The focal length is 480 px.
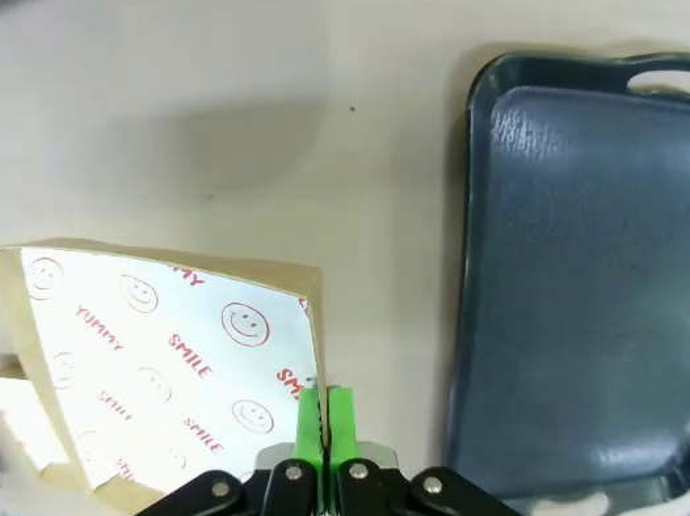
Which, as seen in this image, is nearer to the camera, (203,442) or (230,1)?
(203,442)

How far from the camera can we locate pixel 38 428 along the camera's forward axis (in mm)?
353

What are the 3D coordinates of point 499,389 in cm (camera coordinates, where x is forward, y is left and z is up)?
(32.6, -11.4, -9.5)

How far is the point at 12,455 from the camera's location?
1.330ft

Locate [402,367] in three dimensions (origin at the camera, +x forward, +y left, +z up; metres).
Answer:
(0.327, -0.041, -0.077)

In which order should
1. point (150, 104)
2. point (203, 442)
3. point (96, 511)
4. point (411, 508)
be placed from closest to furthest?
point (411, 508)
point (203, 442)
point (150, 104)
point (96, 511)

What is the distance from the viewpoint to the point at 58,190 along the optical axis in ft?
0.912

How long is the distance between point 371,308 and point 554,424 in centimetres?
18.5

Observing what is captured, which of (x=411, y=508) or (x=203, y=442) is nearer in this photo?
(x=411, y=508)

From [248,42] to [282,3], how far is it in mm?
29

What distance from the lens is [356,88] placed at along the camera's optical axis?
25.0 centimetres

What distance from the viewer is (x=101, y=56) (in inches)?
9.53

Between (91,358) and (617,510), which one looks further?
(617,510)

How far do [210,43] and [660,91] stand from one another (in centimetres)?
26.7

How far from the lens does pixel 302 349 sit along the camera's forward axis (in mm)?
140

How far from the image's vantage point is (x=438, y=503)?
0.088 metres

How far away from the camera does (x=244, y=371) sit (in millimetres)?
147

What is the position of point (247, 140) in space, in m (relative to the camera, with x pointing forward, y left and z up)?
(0.265, 0.056, 0.068)

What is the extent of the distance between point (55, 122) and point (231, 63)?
0.124m

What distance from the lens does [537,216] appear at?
0.891ft

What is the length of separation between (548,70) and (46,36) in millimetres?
296

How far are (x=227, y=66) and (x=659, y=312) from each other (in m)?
0.333

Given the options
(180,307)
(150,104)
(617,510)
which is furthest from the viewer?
(617,510)
